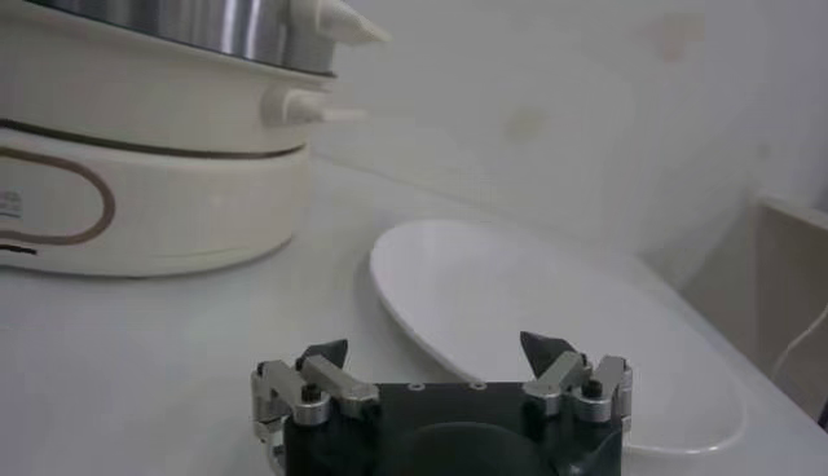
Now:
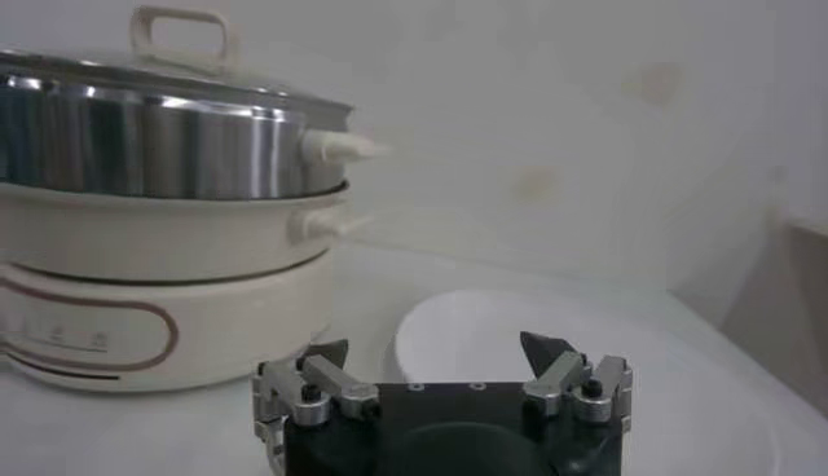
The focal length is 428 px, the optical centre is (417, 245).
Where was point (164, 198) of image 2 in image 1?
[107, 24]
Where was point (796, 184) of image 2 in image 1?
[778, 164]
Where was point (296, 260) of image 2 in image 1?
[269, 148]
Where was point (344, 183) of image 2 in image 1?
[329, 73]
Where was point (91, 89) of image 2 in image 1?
out of view
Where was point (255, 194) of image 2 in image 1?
[226, 49]
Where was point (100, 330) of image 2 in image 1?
[10, 188]
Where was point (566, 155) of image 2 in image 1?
[563, 100]
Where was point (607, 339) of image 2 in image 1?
[583, 288]
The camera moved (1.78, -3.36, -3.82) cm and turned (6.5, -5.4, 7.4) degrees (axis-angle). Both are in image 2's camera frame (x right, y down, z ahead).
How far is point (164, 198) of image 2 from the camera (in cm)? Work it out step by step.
Same point in image 1: (107, 24)
Lens distortion: small
Without the rotation = (107, 24) rotated by (-6.5, 5.4, -7.4) degrees = (156, 128)
Parallax in y = 128 - 198 = -70 px
Pixels from centre = 128 - 245 = -117 px
Depth = (focal length * move down - pixels from centre * move ahead) / parallax = (428 * (-3.36) - (-117) * (-3.82)) / (-70) = (-1438.08 - 446.94) / (-70) = -1885.02 / (-70) = 26.9 cm
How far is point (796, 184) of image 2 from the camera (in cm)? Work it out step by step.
Same point in image 1: (778, 164)
Lens distortion: small
Without the rotation = (778, 164) rotated by (-6.5, 5.4, -7.4) degrees = (832, 157)
Parallax in x = 832 - 796 = 36 px
Pixels from centre = 832 - 417 = 415 px
Depth = (focal length * move right - pixels from centre * move ahead) / parallax = (428 * 1.78 - 415 * (-3.82)) / 36 = (761.84 - (-1585.3)) / 36 = 2347.14 / 36 = 65.2 cm
